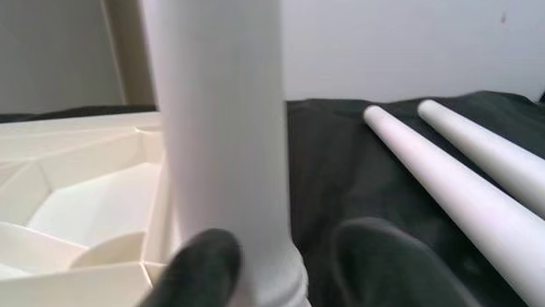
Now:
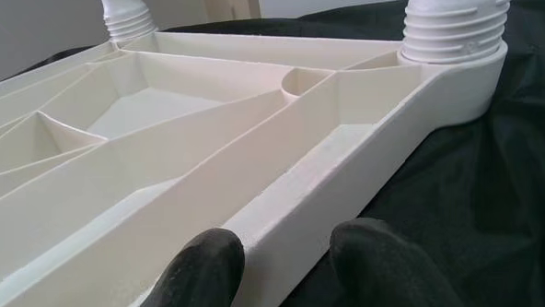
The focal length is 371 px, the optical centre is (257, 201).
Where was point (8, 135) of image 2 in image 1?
out of view
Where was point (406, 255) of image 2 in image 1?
on the gripper
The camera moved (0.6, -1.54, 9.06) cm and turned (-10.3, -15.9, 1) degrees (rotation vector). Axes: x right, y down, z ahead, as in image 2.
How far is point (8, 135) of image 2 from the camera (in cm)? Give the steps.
Same point in image 1: out of view, so can't triangulate
Estimated depth ≈ 21.2 cm
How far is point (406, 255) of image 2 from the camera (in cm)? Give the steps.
Same point in image 1: it moves with the camera, so can't triangulate
Estimated depth ≈ 7.2 cm
